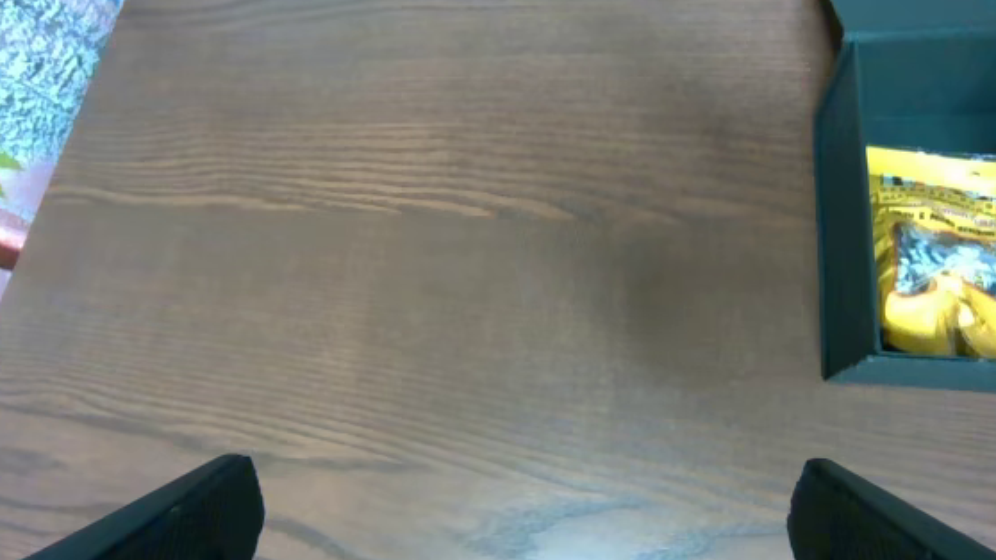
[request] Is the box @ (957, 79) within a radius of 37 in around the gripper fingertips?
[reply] Yes.
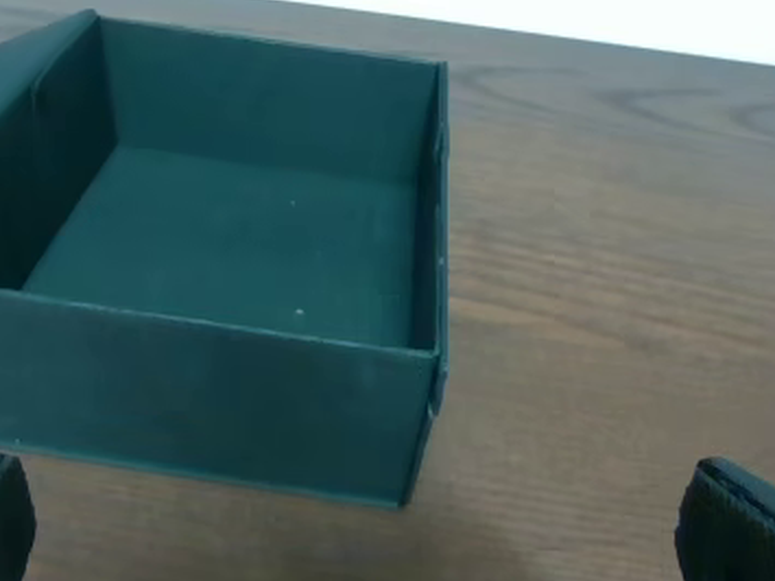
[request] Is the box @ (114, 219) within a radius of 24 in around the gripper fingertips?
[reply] Yes.
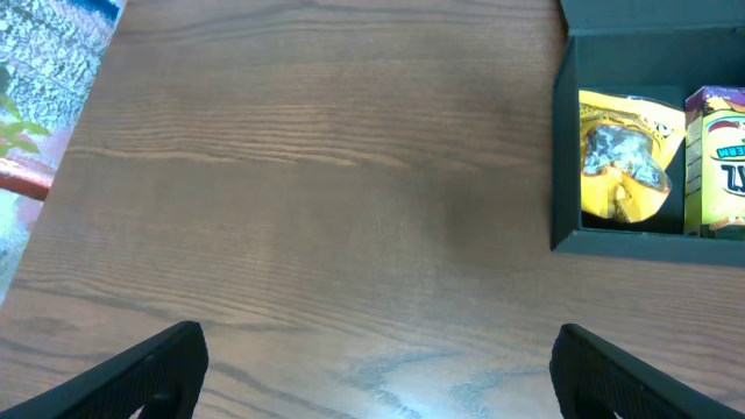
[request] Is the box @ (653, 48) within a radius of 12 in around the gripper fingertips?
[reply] No.
